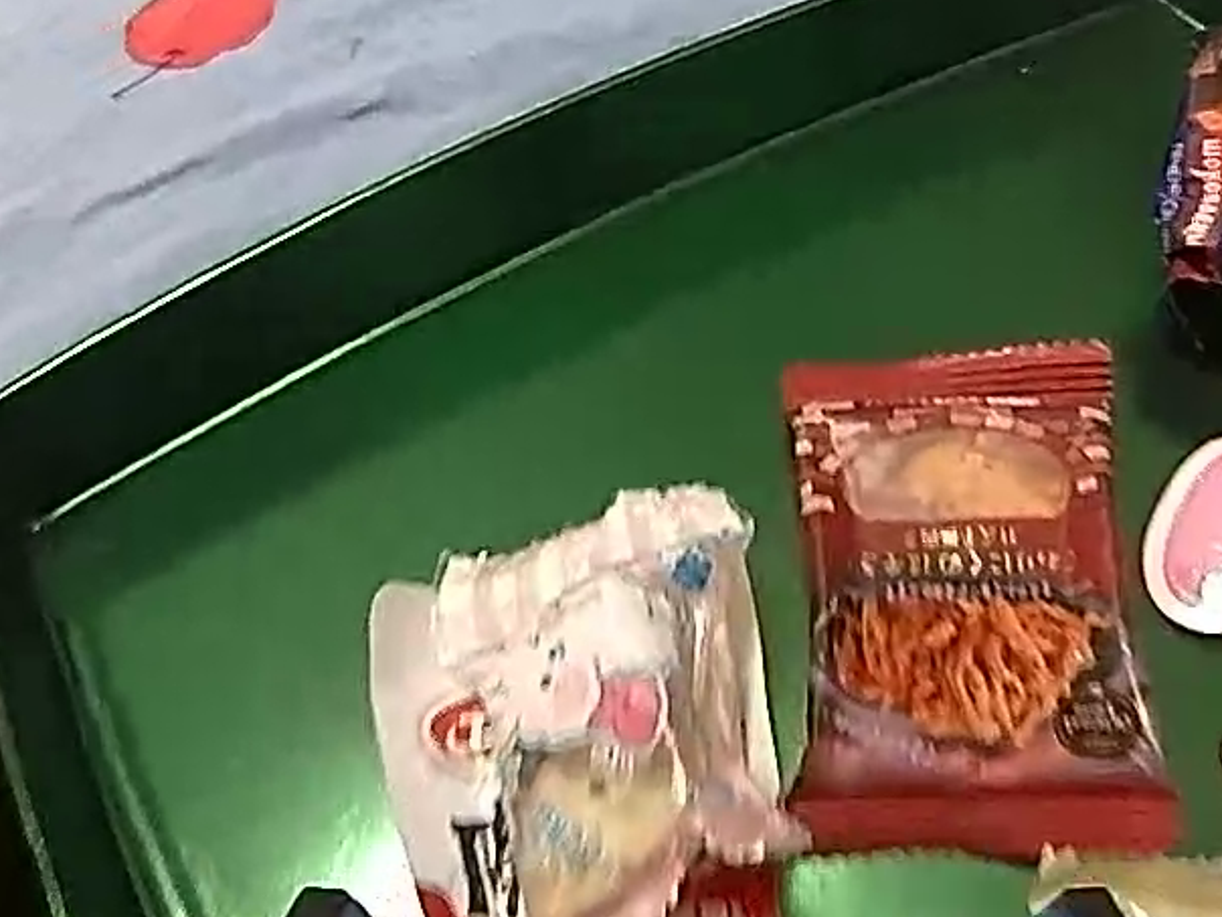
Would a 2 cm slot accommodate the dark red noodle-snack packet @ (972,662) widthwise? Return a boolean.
False
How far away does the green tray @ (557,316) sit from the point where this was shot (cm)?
22.6 cm
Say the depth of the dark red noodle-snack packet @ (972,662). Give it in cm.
17.7 cm
